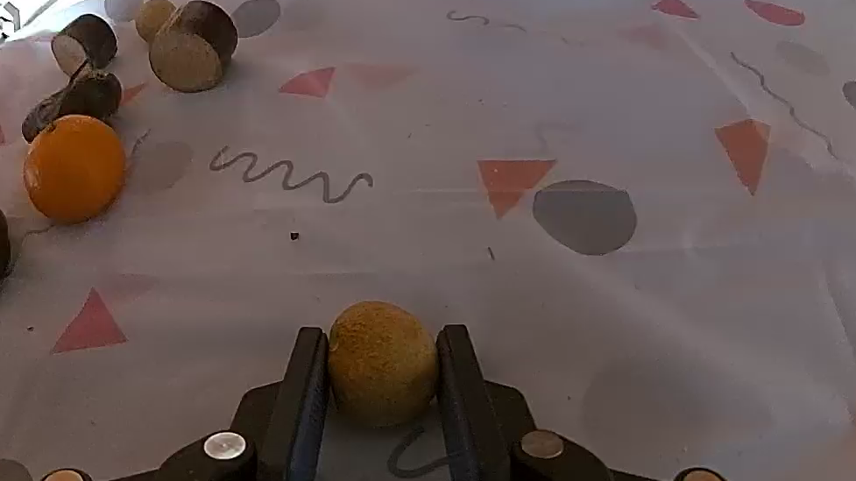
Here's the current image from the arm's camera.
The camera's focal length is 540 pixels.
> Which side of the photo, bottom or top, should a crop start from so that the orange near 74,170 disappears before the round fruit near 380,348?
top
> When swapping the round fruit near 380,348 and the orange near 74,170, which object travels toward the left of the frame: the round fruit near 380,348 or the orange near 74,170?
the round fruit
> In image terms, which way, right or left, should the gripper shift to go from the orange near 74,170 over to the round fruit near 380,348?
right
